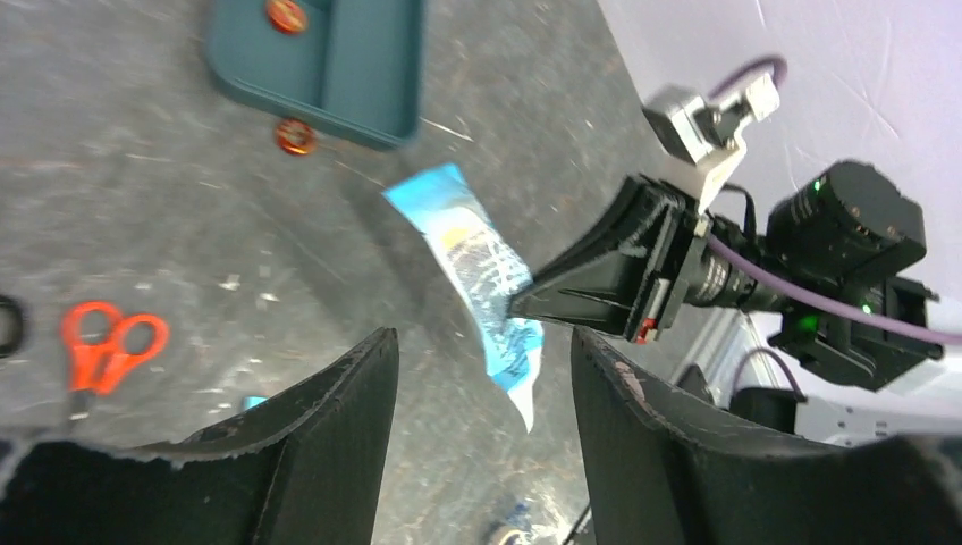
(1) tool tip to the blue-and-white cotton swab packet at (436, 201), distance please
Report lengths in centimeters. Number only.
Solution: 15.3
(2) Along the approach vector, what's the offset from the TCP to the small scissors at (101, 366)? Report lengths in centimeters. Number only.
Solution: 4.9
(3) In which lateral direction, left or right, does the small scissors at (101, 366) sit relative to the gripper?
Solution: left
